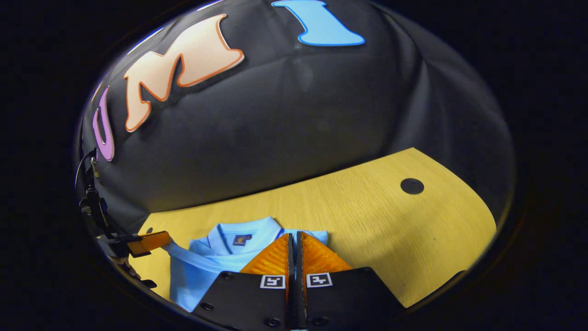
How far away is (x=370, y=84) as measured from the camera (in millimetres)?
259

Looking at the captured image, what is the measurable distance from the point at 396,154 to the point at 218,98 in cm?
45.7

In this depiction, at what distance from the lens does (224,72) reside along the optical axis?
7.98 inches

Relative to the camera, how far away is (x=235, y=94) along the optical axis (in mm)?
233

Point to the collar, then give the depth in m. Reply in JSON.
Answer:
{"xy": [238, 236], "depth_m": 0.244}

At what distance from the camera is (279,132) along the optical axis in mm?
289

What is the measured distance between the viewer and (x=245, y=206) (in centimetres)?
32.1

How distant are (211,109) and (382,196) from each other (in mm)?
386

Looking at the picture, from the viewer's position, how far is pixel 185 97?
20.7 centimetres

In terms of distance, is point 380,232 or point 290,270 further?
point 380,232

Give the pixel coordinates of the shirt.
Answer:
(192,276)

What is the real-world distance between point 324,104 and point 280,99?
90mm

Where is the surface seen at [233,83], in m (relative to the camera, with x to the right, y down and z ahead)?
(-0.119, -0.188, 0.219)

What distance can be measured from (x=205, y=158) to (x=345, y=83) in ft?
1.193

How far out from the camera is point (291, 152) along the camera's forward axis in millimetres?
316

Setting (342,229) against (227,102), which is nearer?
(342,229)

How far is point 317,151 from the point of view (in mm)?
326

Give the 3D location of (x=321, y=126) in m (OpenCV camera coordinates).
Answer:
(0.058, -0.103, 0.296)

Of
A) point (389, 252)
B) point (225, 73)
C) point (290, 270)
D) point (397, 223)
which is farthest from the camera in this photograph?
point (225, 73)
